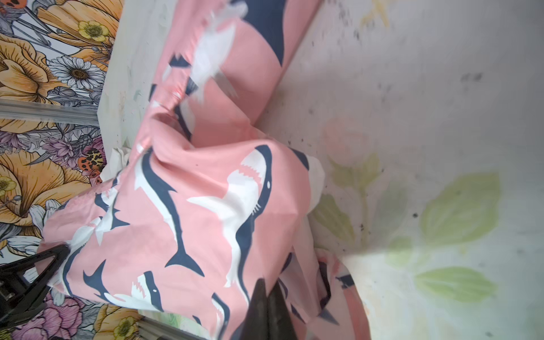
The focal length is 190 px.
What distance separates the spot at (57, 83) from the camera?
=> 586 millimetres
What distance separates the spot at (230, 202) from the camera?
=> 120 millimetres
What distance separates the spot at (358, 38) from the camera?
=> 150 millimetres
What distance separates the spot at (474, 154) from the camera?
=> 118 millimetres
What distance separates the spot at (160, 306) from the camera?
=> 197 millimetres
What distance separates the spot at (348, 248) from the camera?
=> 173 millimetres
